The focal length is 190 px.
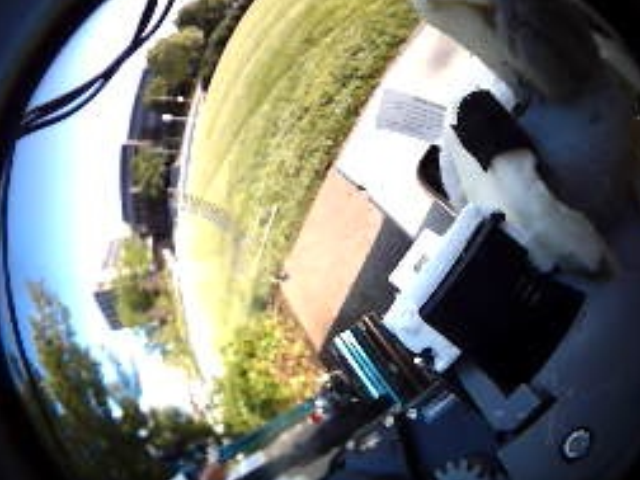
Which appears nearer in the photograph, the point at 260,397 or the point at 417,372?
the point at 417,372

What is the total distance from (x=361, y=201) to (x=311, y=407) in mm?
1170

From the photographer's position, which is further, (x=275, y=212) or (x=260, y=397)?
(x=275, y=212)

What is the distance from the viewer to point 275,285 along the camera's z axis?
2266 mm

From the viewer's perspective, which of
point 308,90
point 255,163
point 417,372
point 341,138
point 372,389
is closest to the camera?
point 417,372

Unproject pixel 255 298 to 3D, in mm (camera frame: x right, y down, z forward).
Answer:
(-982, 856, 2762)

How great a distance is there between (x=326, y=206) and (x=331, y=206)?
2.40 inches

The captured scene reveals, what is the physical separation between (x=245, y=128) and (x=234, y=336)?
3.058 metres

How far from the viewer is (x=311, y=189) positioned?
5.368ft

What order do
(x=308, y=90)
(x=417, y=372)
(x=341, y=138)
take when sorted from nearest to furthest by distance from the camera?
(x=417, y=372) < (x=341, y=138) < (x=308, y=90)

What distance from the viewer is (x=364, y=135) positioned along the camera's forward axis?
564 mm

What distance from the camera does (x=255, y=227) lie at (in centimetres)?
253.0

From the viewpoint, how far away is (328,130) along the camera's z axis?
1405mm

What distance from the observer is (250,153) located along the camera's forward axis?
2.667 m

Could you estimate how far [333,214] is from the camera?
144.9 centimetres

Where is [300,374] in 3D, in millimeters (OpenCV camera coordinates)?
(-228, 1364, 1701)

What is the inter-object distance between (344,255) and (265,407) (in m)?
1.595

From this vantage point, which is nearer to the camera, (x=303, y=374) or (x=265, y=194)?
(x=303, y=374)

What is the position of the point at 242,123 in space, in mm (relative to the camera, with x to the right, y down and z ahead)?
(-1371, -2020, 2979)

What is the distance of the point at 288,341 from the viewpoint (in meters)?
1.944

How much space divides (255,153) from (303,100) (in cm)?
112.4

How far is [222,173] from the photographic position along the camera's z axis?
379.2 centimetres

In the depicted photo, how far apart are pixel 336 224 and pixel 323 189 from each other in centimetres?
31.8
